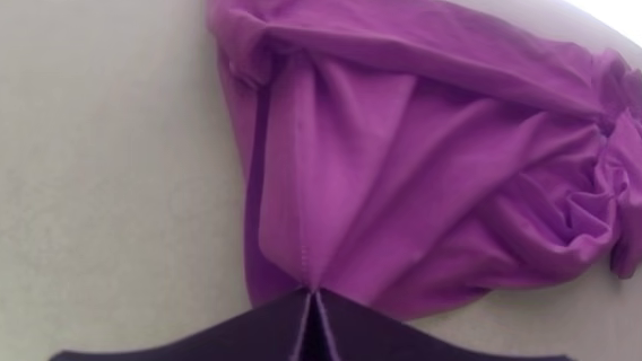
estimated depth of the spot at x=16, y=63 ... 19.2 centimeters
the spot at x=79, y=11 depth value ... 22.2 centimeters
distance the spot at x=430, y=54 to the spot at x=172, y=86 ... 17.4 centimeters
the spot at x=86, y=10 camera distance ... 22.5 centimeters
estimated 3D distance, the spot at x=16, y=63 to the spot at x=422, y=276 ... 29.0 centimeters
